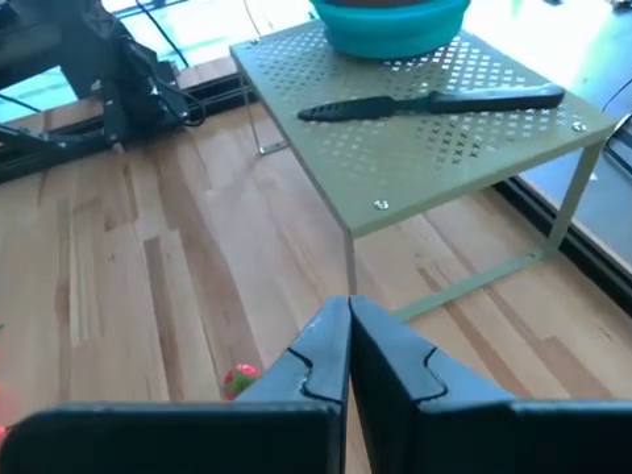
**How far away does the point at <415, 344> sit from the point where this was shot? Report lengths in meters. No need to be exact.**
0.08 meters

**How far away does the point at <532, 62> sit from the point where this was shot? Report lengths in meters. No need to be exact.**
2.20 meters

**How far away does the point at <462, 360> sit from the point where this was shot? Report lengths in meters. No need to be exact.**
0.37 meters

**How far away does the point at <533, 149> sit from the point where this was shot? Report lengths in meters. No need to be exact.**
0.32 meters

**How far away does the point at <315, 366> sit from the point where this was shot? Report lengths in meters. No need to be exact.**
0.07 meters

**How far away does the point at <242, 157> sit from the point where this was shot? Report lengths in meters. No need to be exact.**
0.60 meters

